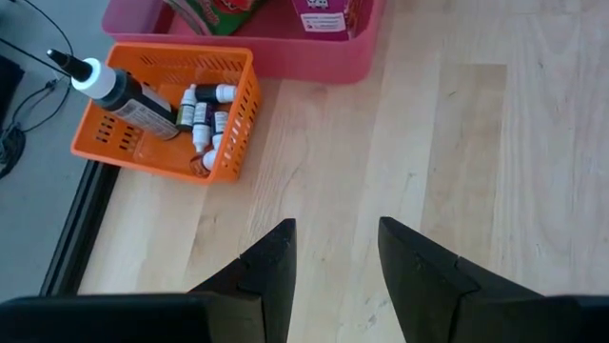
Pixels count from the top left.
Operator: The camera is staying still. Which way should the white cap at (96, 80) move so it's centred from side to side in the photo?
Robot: Right.
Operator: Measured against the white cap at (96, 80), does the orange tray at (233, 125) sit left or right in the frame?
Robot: Right.
